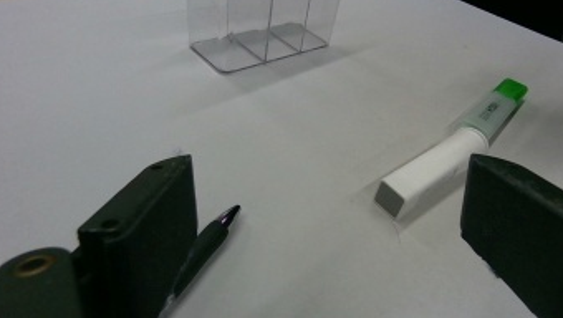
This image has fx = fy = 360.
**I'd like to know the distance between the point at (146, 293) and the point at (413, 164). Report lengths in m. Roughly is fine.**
0.18 meters

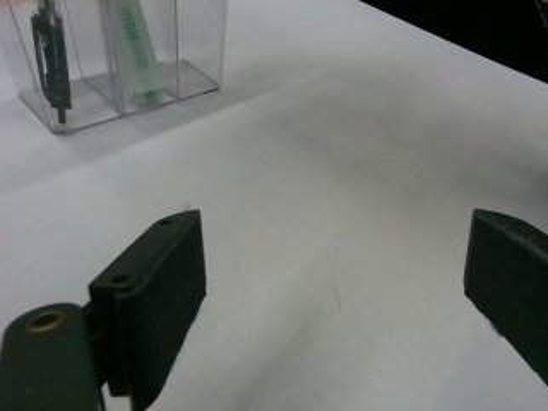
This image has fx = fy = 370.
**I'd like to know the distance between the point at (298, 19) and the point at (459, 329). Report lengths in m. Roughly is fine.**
0.41 meters

